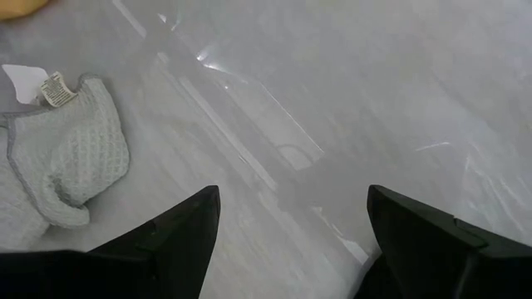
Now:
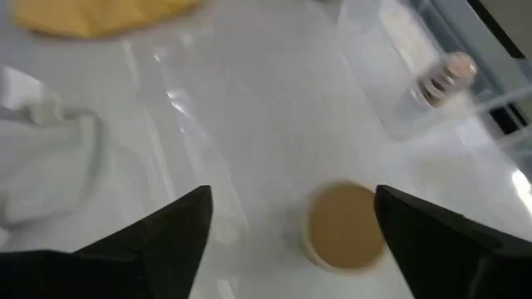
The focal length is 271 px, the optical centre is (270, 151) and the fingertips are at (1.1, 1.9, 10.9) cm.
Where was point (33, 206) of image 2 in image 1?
[88, 180]
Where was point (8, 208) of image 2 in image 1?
[67, 186]
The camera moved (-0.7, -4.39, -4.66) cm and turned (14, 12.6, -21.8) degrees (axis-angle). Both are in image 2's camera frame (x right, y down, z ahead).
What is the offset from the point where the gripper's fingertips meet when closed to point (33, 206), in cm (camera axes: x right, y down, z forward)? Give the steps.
Match in image 1: (88, 180)
Lens distortion: small
Corrected for the turn = (88, 180) rotated by (-14, -12.6, 21.8) degrees = (-33, 160)
Shift in x = -33 - 33 = -66 px
Pixels from centre = -33 - 270 = -303 px
Depth = (focal length * move right - pixels from centre * move ahead) / shift = (271 * (-0.7) - (-303) * (-4.66)) / (-66) = (-189.7 - 1411.98) / (-66) = -1601.68 / (-66) = 24.3 cm
Right of the camera ~ -21.6 cm
Down from the camera ~ 5.0 cm
Offset = (right, down, depth) - fingertips = (-21.6, 5.0, 24.3) - (1.1, 1.9, 10.9) = (-22.7, 3.1, 13.4) cm
Between the fingers? no
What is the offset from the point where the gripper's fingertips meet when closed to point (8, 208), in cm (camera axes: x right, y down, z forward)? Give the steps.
Match in image 1: (67, 186)
Lens distortion: small
Corrected for the turn = (67, 186) rotated by (-14, -12.6, 21.8) degrees = (-67, 157)
Shift in x = -67 - 8 = -75 px
Pixels from centre = -67 - 270 = -337 px
Depth = (focal length * move right - pixels from centre * move ahead) / shift = (271 * (-0.7) - (-337) * (-4.66)) / (-75) = (-189.7 - 1570.42) / (-75) = -1760.12 / (-75) = 23.5 cm
Right of the camera ~ -23.0 cm
Down from the camera ~ 5.0 cm
Offset = (right, down, depth) - fingertips = (-23.0, 5.0, 23.5) - (1.1, 1.9, 10.9) = (-24.1, 3.1, 12.6) cm
Between the fingers? no
